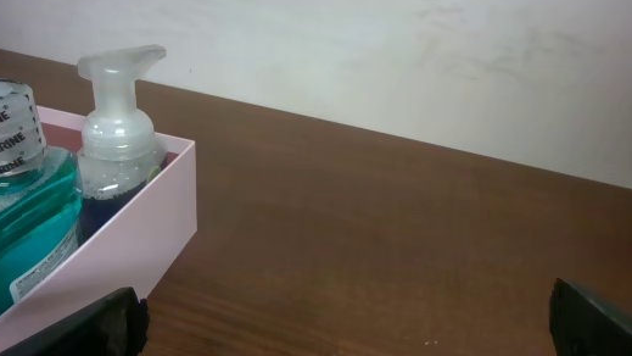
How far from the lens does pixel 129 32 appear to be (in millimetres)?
631

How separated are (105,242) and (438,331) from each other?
0.800 ft

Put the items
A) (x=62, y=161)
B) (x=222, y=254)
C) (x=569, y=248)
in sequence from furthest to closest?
1. (x=569, y=248)
2. (x=222, y=254)
3. (x=62, y=161)

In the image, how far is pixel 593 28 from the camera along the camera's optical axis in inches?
18.78

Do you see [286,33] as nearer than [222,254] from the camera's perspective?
No

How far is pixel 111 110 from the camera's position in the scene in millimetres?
249

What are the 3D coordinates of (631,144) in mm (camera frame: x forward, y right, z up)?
(537, 447, 47)

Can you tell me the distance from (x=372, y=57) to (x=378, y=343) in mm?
400

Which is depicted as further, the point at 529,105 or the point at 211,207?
the point at 529,105

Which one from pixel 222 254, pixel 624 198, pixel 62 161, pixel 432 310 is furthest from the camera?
pixel 624 198

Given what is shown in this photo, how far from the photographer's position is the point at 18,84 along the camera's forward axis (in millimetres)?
169

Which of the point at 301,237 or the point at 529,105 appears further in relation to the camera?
the point at 529,105

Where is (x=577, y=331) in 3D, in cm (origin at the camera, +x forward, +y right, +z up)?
(8.1, 5.5, -3.2)

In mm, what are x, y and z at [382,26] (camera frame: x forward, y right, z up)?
(536, 93, 210)

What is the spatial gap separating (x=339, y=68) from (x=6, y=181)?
0.471 meters

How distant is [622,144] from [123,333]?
0.663 metres

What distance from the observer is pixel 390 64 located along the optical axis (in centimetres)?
56.0

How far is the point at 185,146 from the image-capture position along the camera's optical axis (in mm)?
324

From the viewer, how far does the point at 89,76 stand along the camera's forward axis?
23.4 cm

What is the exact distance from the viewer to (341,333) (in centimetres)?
29.6

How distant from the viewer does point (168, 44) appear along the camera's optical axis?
62.6 centimetres

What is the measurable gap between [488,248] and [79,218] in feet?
1.190

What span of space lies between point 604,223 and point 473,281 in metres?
0.245
